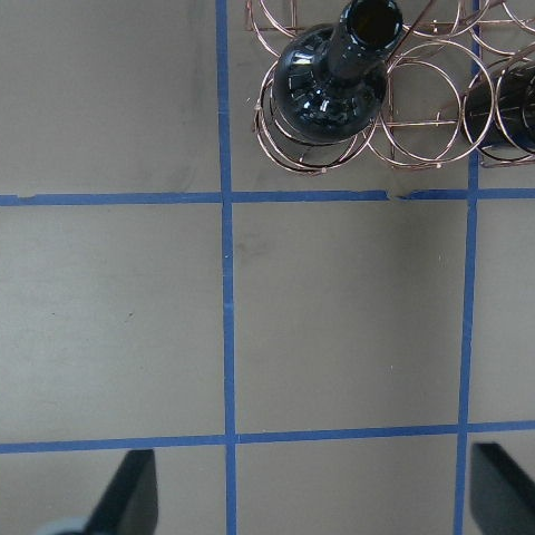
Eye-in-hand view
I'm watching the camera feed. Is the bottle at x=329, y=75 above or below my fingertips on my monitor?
Above.
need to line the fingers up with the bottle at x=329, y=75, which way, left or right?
Right.
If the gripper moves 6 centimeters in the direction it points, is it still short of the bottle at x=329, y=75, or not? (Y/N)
Y.
